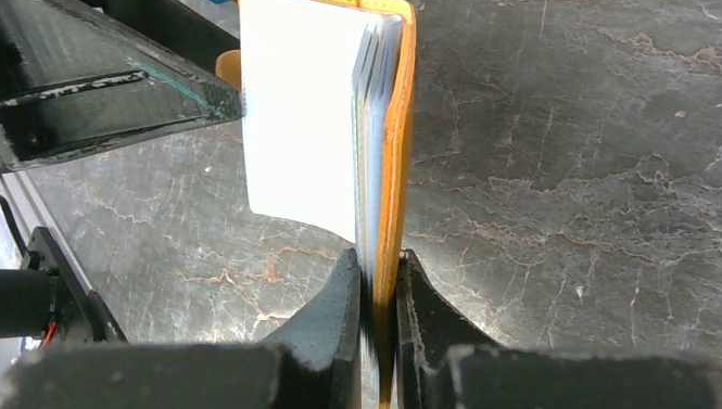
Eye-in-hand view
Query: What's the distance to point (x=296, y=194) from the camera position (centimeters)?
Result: 18.8 centimeters
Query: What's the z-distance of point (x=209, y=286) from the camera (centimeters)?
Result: 32.9 centimeters
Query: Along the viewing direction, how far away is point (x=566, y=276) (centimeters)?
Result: 18.3 centimeters
